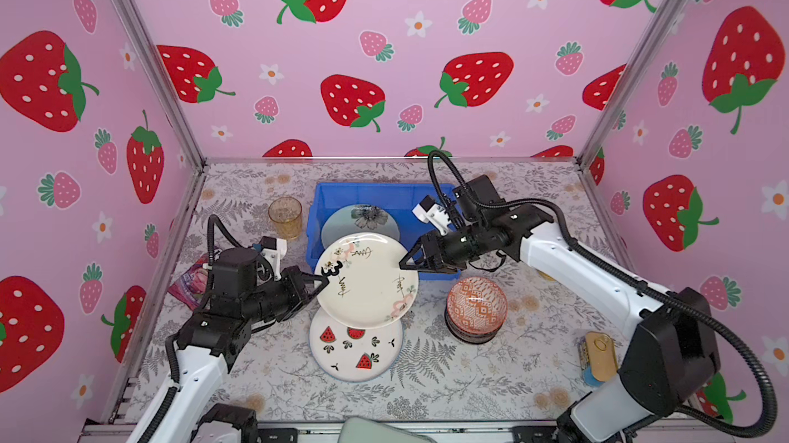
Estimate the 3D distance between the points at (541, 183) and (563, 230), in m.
0.663
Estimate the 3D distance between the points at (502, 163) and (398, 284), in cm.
63.6
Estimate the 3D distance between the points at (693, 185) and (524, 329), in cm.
46.6
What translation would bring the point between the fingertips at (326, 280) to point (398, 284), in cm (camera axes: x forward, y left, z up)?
0.1, -13.8, -0.7
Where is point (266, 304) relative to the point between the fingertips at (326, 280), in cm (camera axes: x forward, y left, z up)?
-11.8, 8.4, -1.5
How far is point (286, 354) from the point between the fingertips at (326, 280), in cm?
22.2
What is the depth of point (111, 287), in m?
0.841
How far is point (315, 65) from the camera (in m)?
1.042
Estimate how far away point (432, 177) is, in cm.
76.1
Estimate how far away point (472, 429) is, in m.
0.791
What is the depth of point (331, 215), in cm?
107.9
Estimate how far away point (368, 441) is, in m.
0.741
